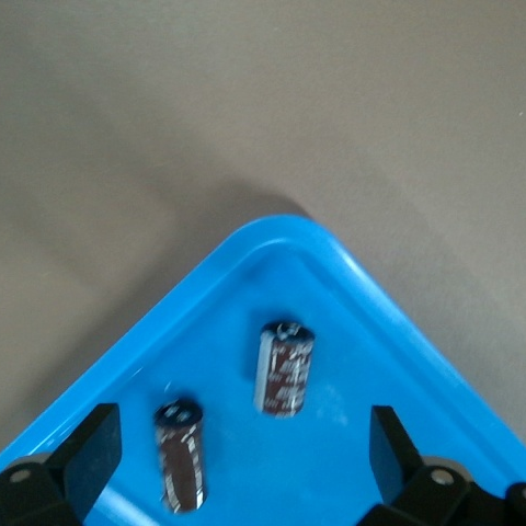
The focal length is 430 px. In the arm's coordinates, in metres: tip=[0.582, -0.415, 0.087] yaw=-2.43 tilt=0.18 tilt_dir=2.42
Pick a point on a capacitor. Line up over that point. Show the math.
Capacitor: pixel (286, 340)
Where the gripper would land: (250, 331)
Error right in the image ≈ 0.020 m
Error up in the image ≈ 0.006 m (measured in the arm's xy plane; from this camera angle, the point appears below the landing spot)
Image right, in the arm's axes = (cos(yaw), sin(yaw)) = (cos(-2.43), sin(-2.43)) = (-0.757, -0.653)
Image up, in the arm's axes = (-sin(yaw), cos(yaw)) = (0.653, -0.757)
Move = error right * image right + error up * image up = 0.020 * (-0.757, -0.653) + 0.006 * (0.653, -0.757) = (-0.011, -0.018) m
New position = tip + move = (0.582, -0.415) + (-0.011, -0.018) = (0.571, -0.433) m
Distance to move = sqrt((-0.011)^2 + (-0.018)^2) = 0.021 m
Already lined up (within 0.02 m)? 0.021 >= 0.02, so no
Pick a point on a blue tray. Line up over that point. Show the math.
Blue tray: pixel (298, 470)
Where the gripper would land: (250, 331)
Error right in the image ≈ 0.029 m
Error up in the image ≈ -0.103 m
Image right, in the arm's axes = (cos(yaw), sin(yaw)) = (cos(-2.43), sin(-2.43)) = (-0.757, -0.653)
Image up, in the arm's axes = (-sin(yaw), cos(yaw)) = (0.653, -0.757)
Move = error right * image right + error up * image up = 0.029 * (-0.757, -0.653) + (-0.103) * (0.653, -0.757) = (-0.089, 0.059) m
New position = tip + move = (0.582, -0.415) + (-0.089, 0.059) = (0.493, -0.356) m
Distance to move = sqrt((-0.089)^2 + 0.059^2) = 0.107 m
Already lined up (within 0.02 m)? 0.107 >= 0.02, so no
